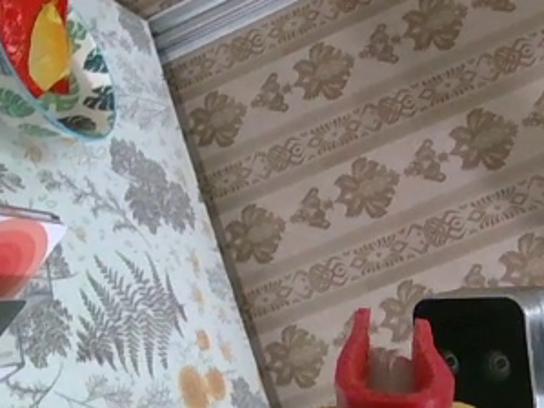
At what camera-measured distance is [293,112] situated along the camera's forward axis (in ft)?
2.62

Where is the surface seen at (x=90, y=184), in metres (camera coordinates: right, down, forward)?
(-0.140, -0.015, 0.579)

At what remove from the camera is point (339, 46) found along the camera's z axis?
0.79 meters

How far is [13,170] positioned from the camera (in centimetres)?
50.1

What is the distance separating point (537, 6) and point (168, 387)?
1.700 ft

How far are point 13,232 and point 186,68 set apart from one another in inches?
22.82

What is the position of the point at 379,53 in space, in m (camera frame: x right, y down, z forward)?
(0.118, -0.165, 0.767)

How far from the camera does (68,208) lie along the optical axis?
1.770ft

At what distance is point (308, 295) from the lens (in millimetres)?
768

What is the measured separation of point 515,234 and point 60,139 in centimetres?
43.1

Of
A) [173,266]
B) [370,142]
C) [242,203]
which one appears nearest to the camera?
[173,266]

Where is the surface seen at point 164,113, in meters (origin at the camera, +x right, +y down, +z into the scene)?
(-0.109, -0.094, 0.757)

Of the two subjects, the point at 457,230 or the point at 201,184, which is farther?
the point at 201,184

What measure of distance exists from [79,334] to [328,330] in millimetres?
323

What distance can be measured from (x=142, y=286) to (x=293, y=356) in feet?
0.78

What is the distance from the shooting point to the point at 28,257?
1.046 feet

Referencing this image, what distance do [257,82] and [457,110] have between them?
0.764 feet

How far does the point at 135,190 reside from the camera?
2.106ft

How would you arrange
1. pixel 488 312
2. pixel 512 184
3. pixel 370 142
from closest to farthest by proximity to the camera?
pixel 488 312
pixel 512 184
pixel 370 142

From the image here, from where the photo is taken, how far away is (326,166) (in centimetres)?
77.7

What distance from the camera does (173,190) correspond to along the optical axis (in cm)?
70.9

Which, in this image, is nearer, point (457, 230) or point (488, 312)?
point (488, 312)

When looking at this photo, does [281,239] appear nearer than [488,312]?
No
